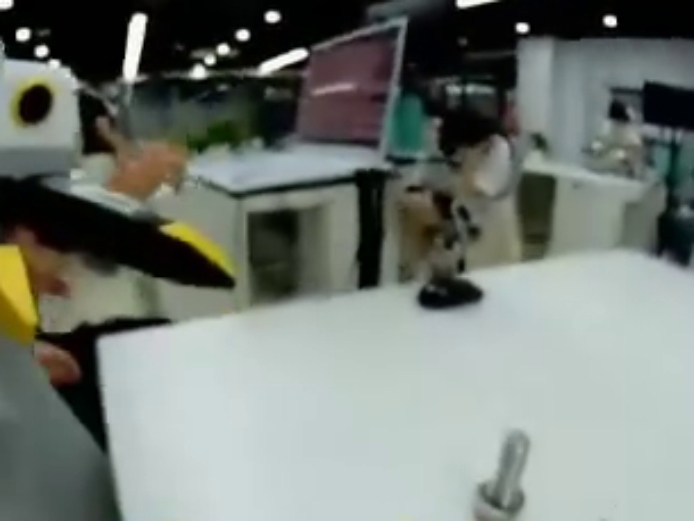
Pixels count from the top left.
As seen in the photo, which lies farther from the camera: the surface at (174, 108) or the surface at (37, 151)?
The surface at (174, 108), I'd say.
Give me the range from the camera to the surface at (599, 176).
It's roughly 3.02 metres from the lens.
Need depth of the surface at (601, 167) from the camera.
It's 3.34 metres away.
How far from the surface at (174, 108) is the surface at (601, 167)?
It comes to 3.81 metres.
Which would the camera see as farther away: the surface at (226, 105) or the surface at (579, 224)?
The more distant is the surface at (226, 105).
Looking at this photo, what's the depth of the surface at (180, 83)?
Looks like 4.34 metres.
